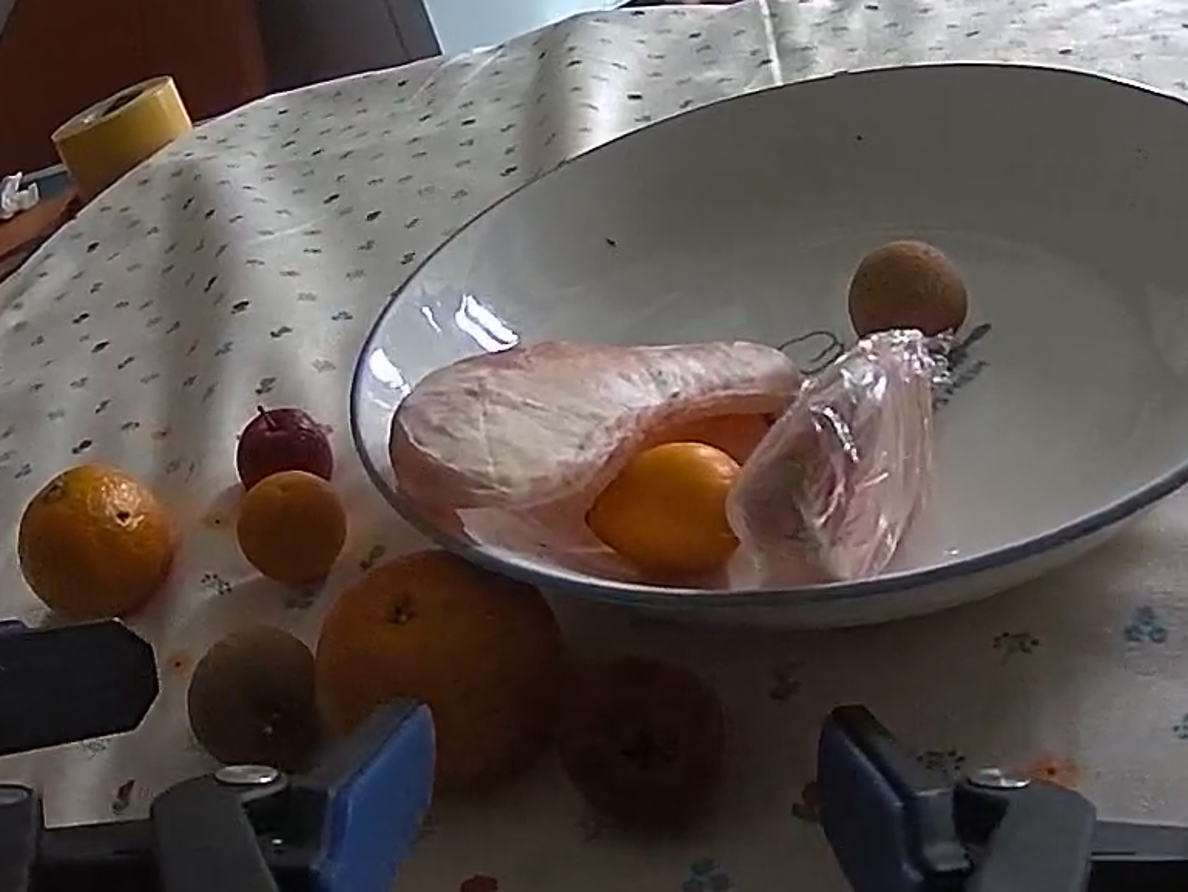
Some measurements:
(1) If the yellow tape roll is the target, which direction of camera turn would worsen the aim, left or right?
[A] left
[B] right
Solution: B
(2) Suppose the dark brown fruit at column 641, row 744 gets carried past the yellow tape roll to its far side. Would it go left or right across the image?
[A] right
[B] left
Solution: B
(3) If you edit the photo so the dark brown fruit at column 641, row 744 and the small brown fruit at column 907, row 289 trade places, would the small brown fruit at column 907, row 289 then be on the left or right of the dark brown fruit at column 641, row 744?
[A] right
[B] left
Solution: B
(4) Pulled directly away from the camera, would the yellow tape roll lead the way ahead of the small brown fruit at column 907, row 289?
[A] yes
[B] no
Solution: A
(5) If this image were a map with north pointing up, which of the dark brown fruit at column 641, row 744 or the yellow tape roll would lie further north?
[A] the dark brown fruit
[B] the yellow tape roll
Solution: B
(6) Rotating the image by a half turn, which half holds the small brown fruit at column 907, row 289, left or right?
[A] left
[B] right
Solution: A
